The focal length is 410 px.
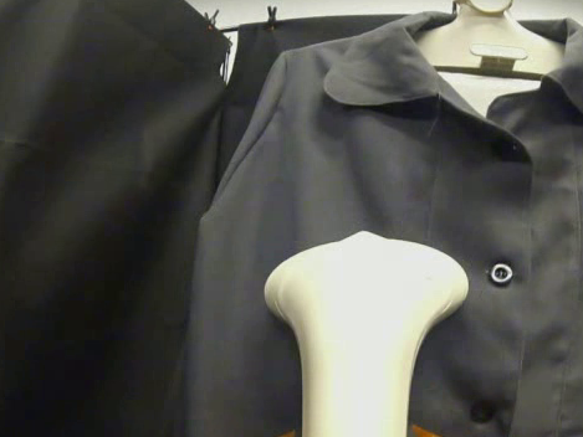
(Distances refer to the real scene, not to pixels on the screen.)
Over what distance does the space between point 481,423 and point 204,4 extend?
2244 mm

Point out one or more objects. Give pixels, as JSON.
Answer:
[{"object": "steamer", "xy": [358, 425]}]

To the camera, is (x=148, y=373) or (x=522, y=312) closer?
(x=522, y=312)

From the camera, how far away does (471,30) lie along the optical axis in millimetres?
344

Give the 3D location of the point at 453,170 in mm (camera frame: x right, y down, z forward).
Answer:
(111, -41, 269)

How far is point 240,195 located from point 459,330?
7.56 inches

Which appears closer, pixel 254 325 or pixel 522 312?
pixel 522 312

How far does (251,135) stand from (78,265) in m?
0.56

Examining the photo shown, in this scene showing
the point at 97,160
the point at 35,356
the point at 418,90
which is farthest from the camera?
the point at 97,160

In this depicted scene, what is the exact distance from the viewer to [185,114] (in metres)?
1.14

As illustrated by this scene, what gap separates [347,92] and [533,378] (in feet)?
0.92

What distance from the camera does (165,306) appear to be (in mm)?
974

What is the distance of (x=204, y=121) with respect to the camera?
1245 mm

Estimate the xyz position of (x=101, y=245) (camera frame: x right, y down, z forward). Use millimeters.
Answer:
(-395, 51, 778)

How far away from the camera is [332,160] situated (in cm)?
30.5

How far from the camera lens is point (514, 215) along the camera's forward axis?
24.3 centimetres

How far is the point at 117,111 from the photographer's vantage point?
2.820ft

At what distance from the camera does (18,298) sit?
570 millimetres
